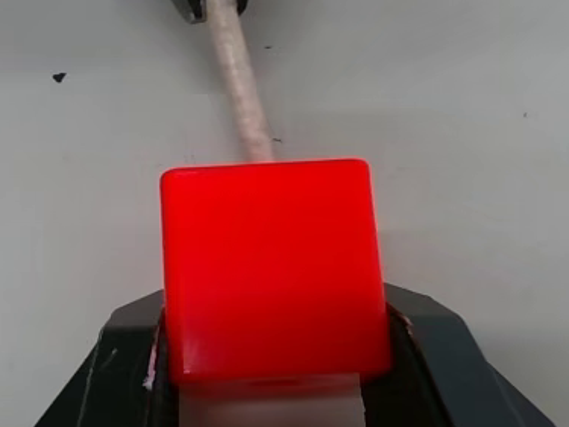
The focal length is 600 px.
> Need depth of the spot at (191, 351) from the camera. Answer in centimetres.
7.5 centimetres
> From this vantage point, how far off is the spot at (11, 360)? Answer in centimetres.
9.1 centimetres
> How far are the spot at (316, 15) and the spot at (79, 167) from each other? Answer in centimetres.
5.7 centimetres
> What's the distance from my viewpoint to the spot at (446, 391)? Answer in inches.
2.6 inches
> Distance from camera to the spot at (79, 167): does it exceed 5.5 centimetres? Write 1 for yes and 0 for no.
1
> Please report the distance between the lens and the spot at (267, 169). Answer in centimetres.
8.4 centimetres
